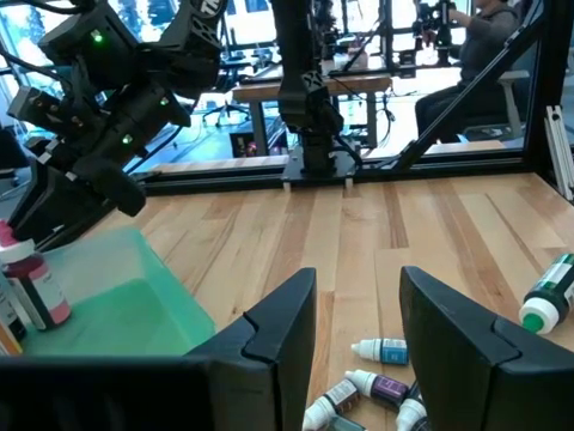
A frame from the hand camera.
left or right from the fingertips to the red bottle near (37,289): Left.
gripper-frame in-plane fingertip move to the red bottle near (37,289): 29.1 cm left, 13.6 cm down.
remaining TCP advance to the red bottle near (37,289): 23.0 cm.
